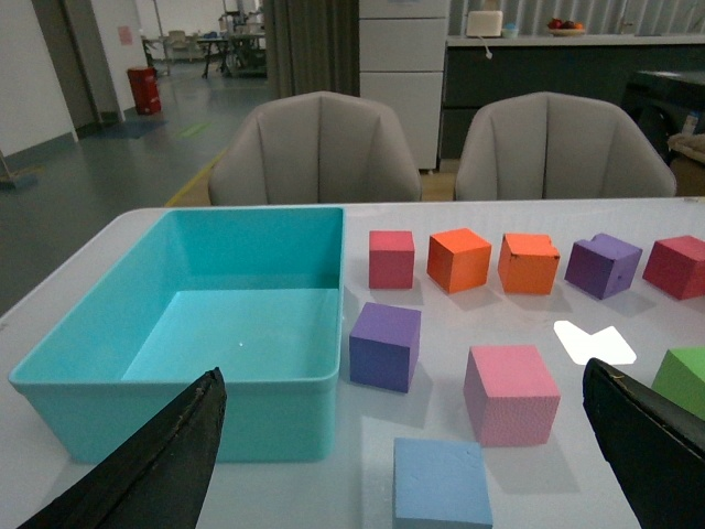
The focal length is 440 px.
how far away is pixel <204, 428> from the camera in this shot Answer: ~8.7 centimetres
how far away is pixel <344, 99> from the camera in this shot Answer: ~104.7 centimetres
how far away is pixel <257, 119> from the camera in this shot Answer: ~102.7 centimetres
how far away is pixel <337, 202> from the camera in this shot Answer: ~107.0 centimetres
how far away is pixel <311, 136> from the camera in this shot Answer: ~104.5 centimetres
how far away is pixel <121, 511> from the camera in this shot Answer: ~6.3 centimetres
